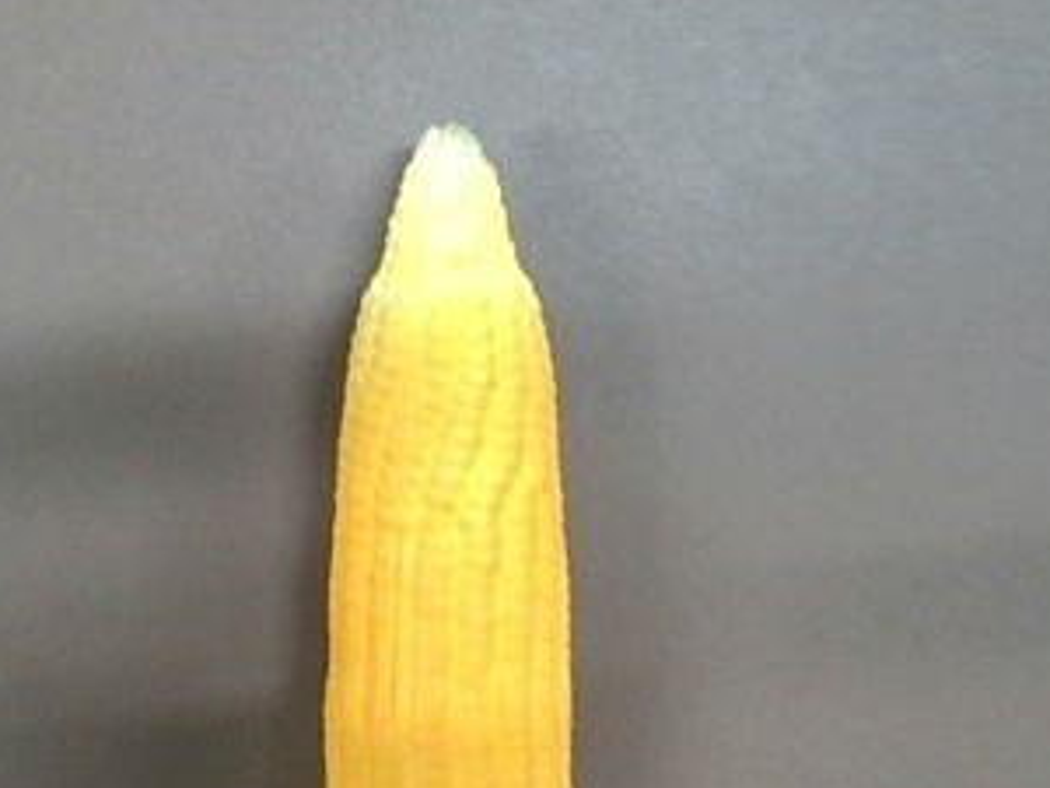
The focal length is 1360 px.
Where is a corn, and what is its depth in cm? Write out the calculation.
Location: (449, 569)
Opposite edges: (330, 635), (568, 635)
Apparent size = 568 - 330 = 238 px
True size ≈ 4.5 cm
Distance from the camera = focal length * true size / apparent size = 1360 * 4.5 / 238 = 25.7 cm
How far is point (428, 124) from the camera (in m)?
0.278
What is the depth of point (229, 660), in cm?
29.4
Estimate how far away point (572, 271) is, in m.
0.283
